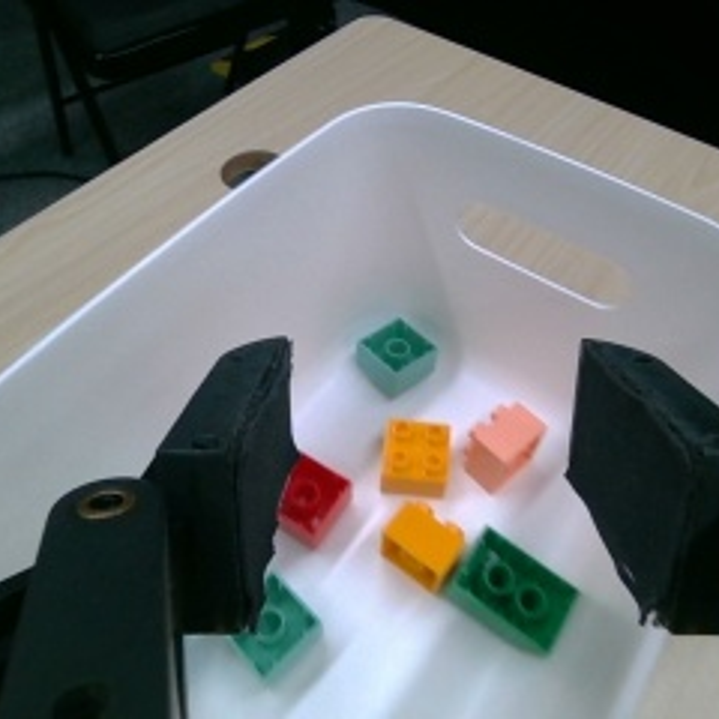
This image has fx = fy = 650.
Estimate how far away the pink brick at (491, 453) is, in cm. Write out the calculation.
Physical size ≈ 4.3 cm
Edges: (470, 476), (531, 414)
Size in the image = √((531 − 470)² + (476 − 414)²) = 87 px
Depth = focal length × physical size ÷ size in the image = 650 × 4.3 ÷ 87 = 32.1 cm
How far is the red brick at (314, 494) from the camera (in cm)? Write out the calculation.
Physical size ≈ 3.4 cm
Edges: (291, 534), (329, 469)
Size in the image = √((329 − 291)² + (534 − 469)²) = 75 px
Depth = focal length × physical size ÷ size in the image = 650 × 3.4 ÷ 75 = 29.5 cm
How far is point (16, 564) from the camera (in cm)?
21.6
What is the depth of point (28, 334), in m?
0.383
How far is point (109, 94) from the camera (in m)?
1.615
